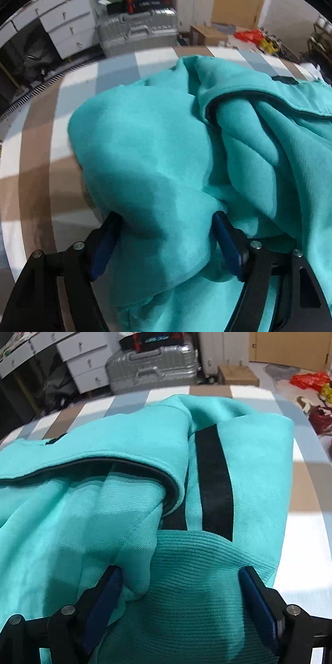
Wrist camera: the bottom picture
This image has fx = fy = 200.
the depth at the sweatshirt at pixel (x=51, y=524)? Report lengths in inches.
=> About 5 in.
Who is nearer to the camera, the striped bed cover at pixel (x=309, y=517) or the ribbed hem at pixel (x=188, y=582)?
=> The ribbed hem, by the look of it.
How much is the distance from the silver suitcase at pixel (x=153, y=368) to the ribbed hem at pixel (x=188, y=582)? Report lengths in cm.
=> It's about 100 cm.
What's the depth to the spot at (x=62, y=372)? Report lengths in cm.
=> Roughly 111 cm.
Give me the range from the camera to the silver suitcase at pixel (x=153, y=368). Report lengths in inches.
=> It's 33 in away.
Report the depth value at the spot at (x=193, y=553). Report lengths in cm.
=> Depth: 10 cm.
